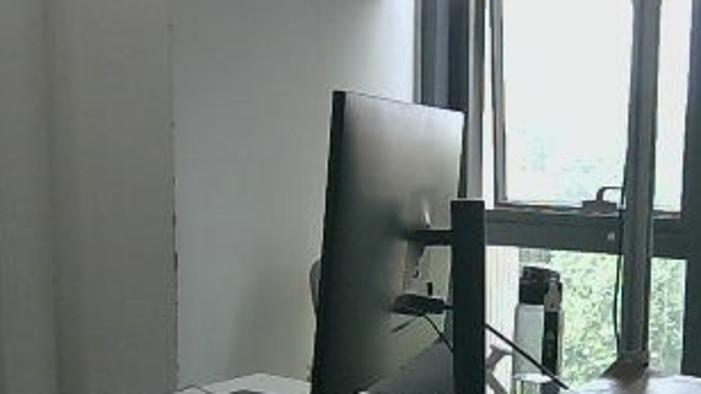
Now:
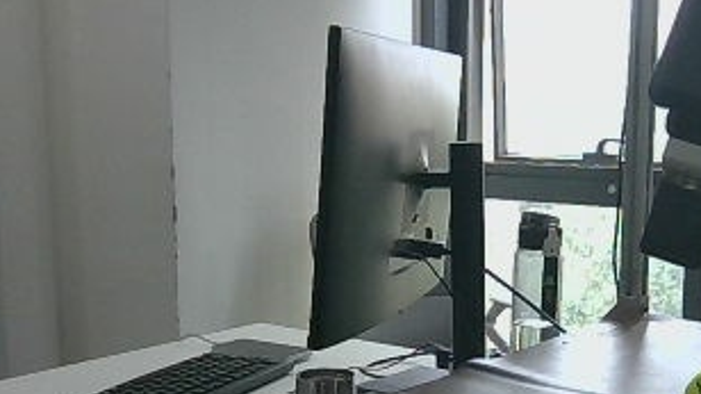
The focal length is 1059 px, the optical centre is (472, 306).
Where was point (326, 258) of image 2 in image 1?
[328, 315]
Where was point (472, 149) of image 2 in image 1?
[473, 206]
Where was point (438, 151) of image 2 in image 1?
[439, 208]
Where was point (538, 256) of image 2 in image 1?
[538, 311]
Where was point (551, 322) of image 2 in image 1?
[552, 377]
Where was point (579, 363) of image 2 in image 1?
out of view
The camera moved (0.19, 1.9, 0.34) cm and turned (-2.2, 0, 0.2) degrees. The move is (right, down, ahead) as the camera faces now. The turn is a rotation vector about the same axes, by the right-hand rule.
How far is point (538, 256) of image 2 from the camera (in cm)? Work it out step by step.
Same point in image 1: (538, 311)
Lens distortion: small
Without the rotation = (538, 311) rotated by (2.2, 0, -0.2) degrees = (538, 270)
Parallax in y = 270 − 256 = 14 px
Pixels from centre = 270 − 306 = -36 px
Depth = (focal length × move down − pixels from centre × move ahead) ÷ parallax = (1059 × 1.9 − (-36) × 0.34) ÷ 14 = (2012.1 − (-12.24)) ÷ 14 = 2024.34 ÷ 14 = 144.6 cm
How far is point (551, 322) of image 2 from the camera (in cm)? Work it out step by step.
Same point in image 1: (552, 377)
Lens distortion: small
Without the rotation = (552, 377) rotated by (2.2, 0, -0.2) degrees = (552, 336)
Parallax in y = 336 − 322 = 14 px
Pixels from centre = 336 − 306 = 30 px
Depth = (focal length × move down − pixels from centre × move ahead) ÷ parallax = (1059 × 1.9 − 30 × 0.34) ÷ 14 = (2012.1 − 10.2) ÷ 14 = 2001.9 ÷ 14 = 143.0 cm
